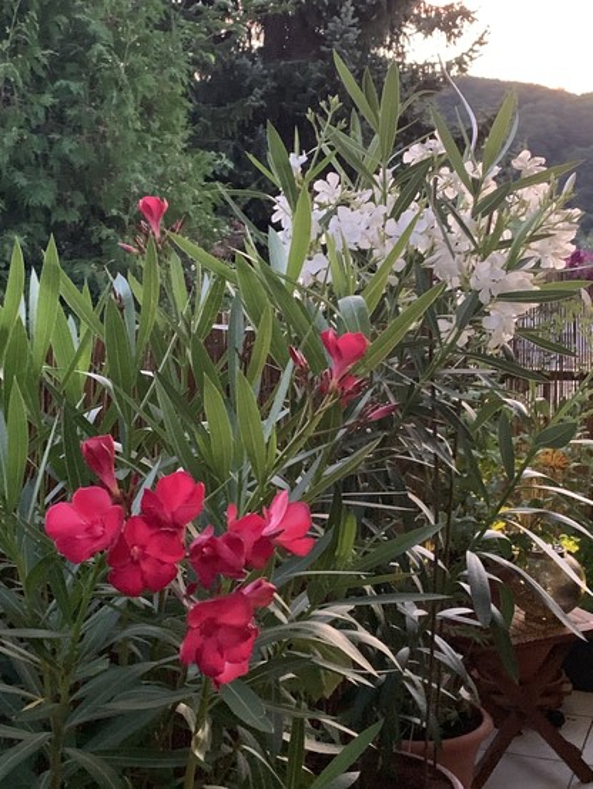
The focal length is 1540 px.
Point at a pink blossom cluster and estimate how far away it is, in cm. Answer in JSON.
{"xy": [168, 547], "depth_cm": 88.4}
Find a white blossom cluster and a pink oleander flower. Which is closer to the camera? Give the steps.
White blossom cluster: at (446, 235), depth ~ 139.0 cm
Pink oleander flower: at (220, 637), depth ~ 89.0 cm
Comparison: 89.0 < 139.0
Closer to the camera: pink oleander flower
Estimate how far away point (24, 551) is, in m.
1.118
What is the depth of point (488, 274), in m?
1.375
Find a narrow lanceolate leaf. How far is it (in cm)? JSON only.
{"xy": [46, 306], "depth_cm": 123.4}
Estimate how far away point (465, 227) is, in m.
1.383
